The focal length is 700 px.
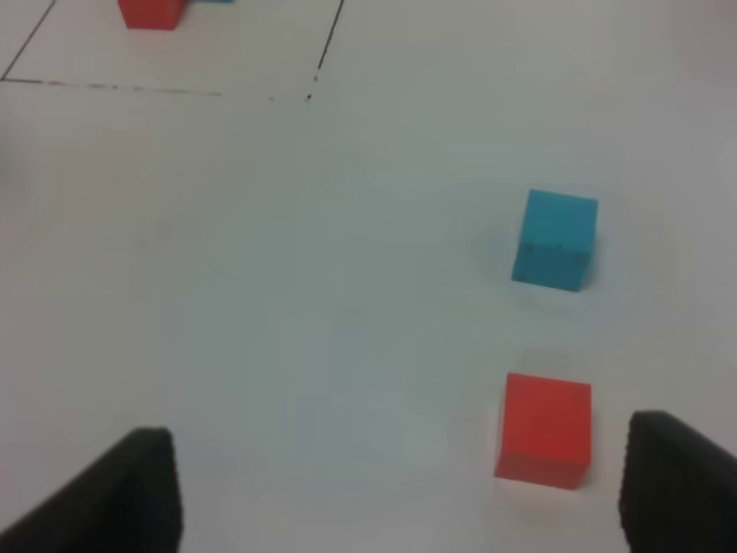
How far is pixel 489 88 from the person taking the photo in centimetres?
52.2

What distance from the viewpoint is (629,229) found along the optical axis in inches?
17.32

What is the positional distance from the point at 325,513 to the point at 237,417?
6.9 cm

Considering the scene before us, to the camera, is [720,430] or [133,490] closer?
[133,490]

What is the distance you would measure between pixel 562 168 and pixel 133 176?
28.8 centimetres

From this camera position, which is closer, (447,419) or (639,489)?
(639,489)

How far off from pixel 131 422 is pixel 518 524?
20.2 cm

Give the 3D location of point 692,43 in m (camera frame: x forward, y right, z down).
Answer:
(0.549, 0.249, -0.182)

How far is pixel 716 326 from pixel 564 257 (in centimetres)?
9.6

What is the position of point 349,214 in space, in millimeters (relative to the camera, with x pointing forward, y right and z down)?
(452, -14, -40)

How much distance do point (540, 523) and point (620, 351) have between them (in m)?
0.109

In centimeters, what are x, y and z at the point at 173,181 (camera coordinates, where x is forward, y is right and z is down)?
(47.1, -13.2, -6.4)

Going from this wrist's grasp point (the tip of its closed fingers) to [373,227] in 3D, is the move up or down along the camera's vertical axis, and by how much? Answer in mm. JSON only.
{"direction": "up", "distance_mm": 62}

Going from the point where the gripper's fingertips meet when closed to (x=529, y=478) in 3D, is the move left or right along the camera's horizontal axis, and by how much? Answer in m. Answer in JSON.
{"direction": "right", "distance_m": 0.074}

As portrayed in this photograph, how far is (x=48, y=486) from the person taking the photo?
34.9 cm

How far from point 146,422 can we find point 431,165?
0.800ft

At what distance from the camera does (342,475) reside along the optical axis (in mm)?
350

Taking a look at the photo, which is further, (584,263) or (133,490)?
(584,263)

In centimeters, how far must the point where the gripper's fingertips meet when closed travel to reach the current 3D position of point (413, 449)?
24.5

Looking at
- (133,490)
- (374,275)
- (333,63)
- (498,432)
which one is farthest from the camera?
(333,63)

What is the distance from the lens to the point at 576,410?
328 mm

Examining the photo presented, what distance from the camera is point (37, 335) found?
1.313 feet

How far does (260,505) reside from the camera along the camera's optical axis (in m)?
0.343

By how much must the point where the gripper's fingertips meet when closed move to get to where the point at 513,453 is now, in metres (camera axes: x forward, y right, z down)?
(0.202, 0.062, 0.051)

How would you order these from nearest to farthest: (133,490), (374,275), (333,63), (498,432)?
(133,490)
(498,432)
(374,275)
(333,63)

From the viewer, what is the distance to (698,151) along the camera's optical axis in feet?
1.572

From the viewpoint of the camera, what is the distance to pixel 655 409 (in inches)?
14.53
